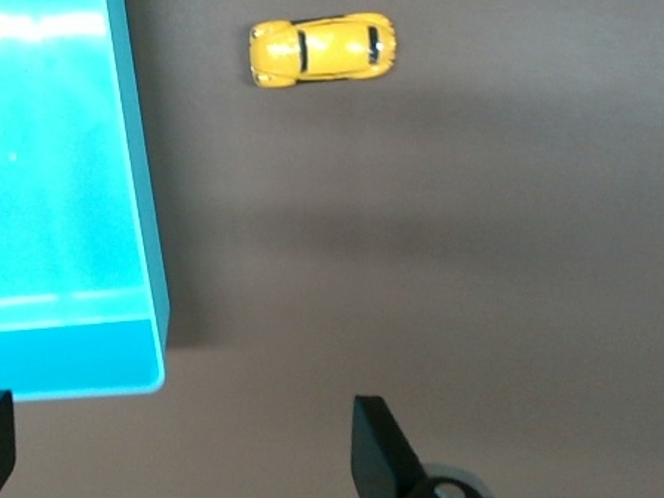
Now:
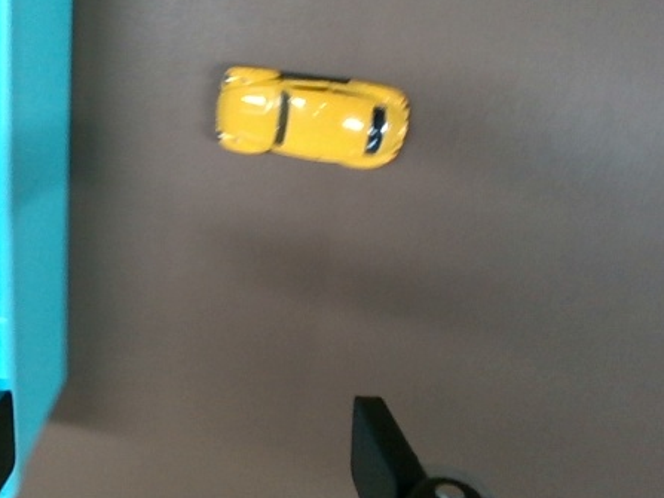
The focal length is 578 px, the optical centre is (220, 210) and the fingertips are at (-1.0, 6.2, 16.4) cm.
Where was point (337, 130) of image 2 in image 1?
[345, 53]
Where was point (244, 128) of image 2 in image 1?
[275, 68]
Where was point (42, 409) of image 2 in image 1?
[164, 337]
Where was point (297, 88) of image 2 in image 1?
[309, 26]
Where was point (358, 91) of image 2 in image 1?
[353, 19]
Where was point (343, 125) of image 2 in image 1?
[348, 49]
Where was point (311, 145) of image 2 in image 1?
[328, 68]
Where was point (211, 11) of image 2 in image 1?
out of view
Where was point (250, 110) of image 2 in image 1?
[277, 53]
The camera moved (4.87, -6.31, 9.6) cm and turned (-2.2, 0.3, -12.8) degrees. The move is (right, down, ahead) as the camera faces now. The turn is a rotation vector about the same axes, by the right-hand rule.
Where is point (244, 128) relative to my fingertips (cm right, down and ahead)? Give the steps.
Same point in image 1: (275, 68)
Lens distortion: small
With the camera's turn undone = (275, 68) rotated by (2.2, -0.3, 12.8) degrees = (305, 60)
Shift in y = 60 - 128 = -68 px
Pixels from centre = 60 - 210 = -150 px
Depth = (focal length · move down - pixels from centre · move ahead) / shift = (578 · (-6.31) - (-150) · 9.6) / (-68) = (-3647.18 - (-1440)) / (-68) = -2207.18 / (-68) = 32.5 cm
Right of the camera = (x - centre x) · depth / focal length = (244 - 220) · 32.5 / 578 = 1.3 cm
Down from the camera = (y - centre y) · depth / focal length = (128 - 210) · 32.5 / 578 = -4.6 cm
From the fingertips = (right, down, depth) - fingertips = (1.3, -4.6, 32.5) - (-1.0, 6.2, 16.4) = (2.3, -10.8, 16.1) cm
Between the fingers? no
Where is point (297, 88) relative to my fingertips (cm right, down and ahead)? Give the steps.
Same point in image 1: (309, 26)
Lens distortion: small
With the camera's turn undone = (309, 26) rotated by (2.2, -0.3, 12.8) degrees = (348, 26)
Shift in y = 26 - 88 = -62 px
Pixels from centre = 26 - 210 = -184 px
Depth = (focal length · move down - pixels from centre · move ahead) / shift = (578 · (-6.31) - (-184) · 9.6) / (-62) = (-3647.18 - (-1766.4)) / (-62) = -1880.78 / (-62) = 30.3 cm
Right of the camera = (x - centre x) · depth / focal length = (297 - 220) · 30.3 / 578 = 4.0 cm
Down from the camera = (y - centre y) · depth / focal length = (88 - 210) · 30.3 / 578 = -6.4 cm
From the fingertips = (right, down, depth) - fingertips = (4.0, -6.4, 30.3) - (-1.0, 6.2, 16.4) = (5.0, -12.6, 13.9) cm
Between the fingers? no
